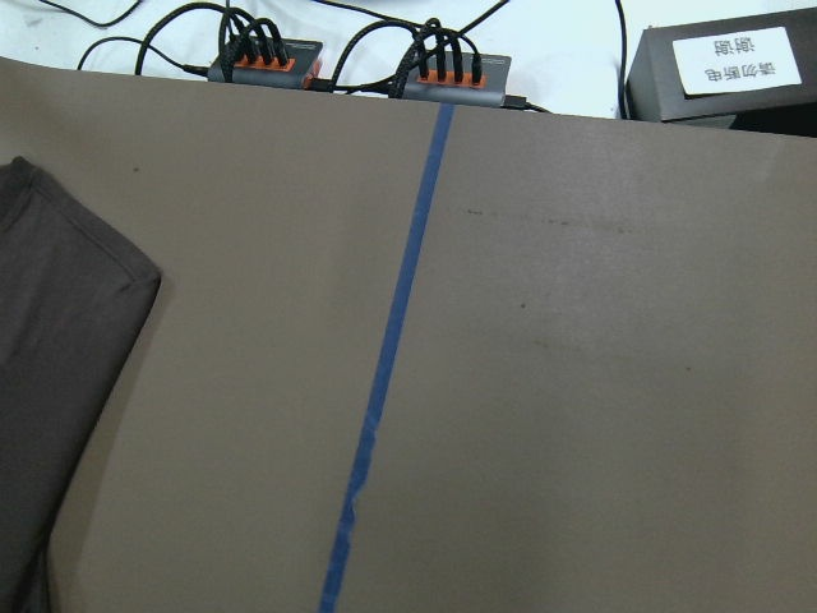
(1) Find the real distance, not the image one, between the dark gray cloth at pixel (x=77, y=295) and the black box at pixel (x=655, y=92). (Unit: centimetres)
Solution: Around 43.9 cm, point to point.
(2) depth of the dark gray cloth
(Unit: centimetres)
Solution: 40.9 cm, roughly.
